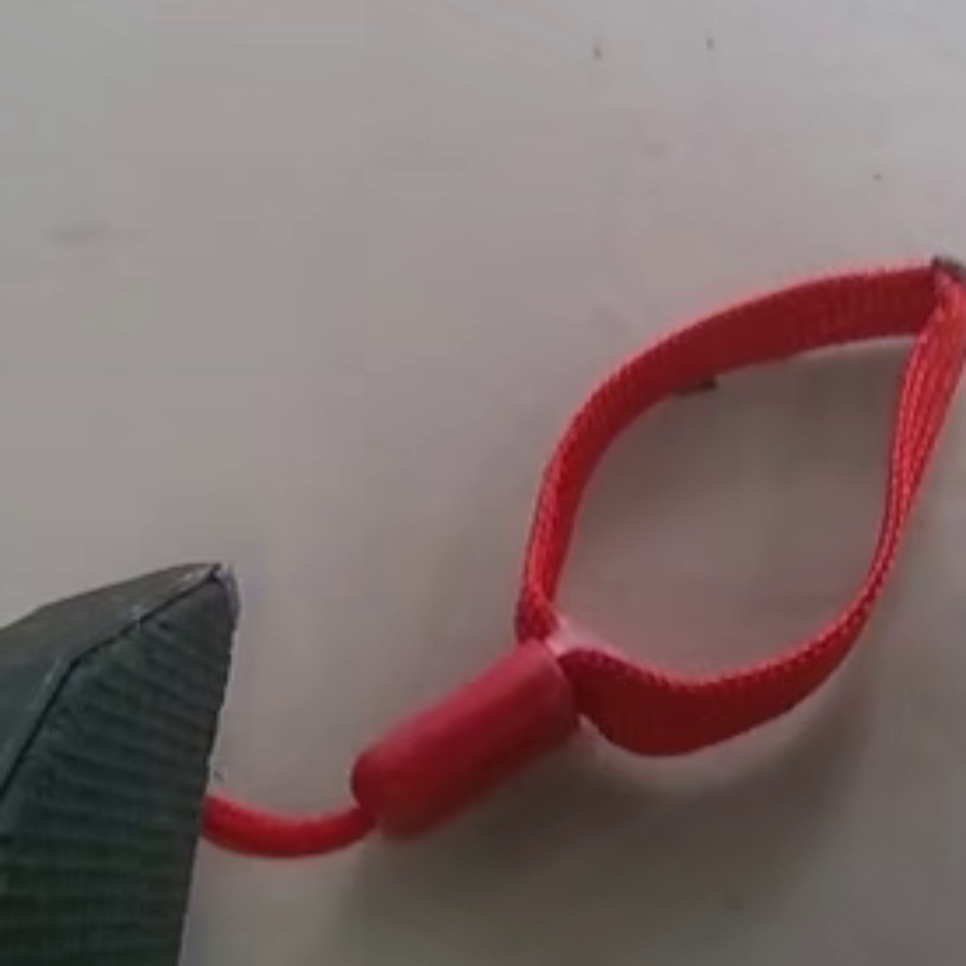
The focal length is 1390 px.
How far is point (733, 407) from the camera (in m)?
0.119
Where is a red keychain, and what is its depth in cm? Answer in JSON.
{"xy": [523, 708], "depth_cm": 9.8}
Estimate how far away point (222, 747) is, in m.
0.106
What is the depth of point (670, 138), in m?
0.134
